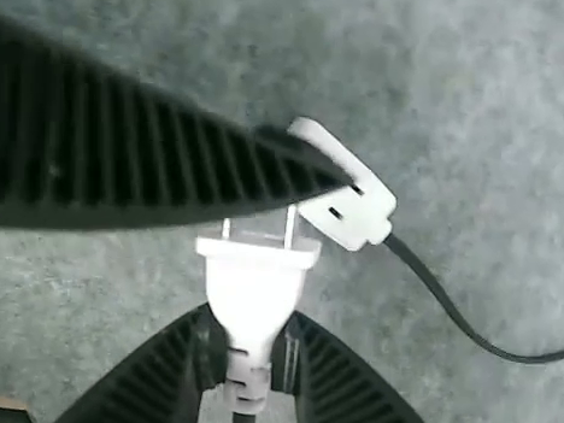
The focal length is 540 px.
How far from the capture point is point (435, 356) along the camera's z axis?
0.248m

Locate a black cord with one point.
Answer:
[462, 323]

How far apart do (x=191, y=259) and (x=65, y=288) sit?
4.9 cm

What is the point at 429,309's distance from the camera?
0.793ft

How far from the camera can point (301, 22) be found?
0.207m

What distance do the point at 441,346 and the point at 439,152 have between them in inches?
3.51

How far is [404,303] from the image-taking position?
239 millimetres

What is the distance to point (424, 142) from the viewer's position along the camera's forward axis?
22.5 centimetres

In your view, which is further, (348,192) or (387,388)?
(348,192)

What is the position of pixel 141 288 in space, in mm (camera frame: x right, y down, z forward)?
(-56, 31, 218)

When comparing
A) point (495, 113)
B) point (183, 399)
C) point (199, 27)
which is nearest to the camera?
point (183, 399)

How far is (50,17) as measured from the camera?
0.630ft

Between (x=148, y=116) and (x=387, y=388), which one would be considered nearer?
(x=148, y=116)

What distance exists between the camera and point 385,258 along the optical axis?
9.17 inches

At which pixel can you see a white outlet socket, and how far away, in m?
(342, 204), 0.204 m

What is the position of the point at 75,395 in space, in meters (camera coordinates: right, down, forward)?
(-0.085, 0.076, 0.223)

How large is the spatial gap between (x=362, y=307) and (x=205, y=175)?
0.179m

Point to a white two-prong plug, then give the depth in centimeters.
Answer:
[251,277], 10.8 centimeters

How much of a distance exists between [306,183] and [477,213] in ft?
0.568

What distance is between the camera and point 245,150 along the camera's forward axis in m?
0.075
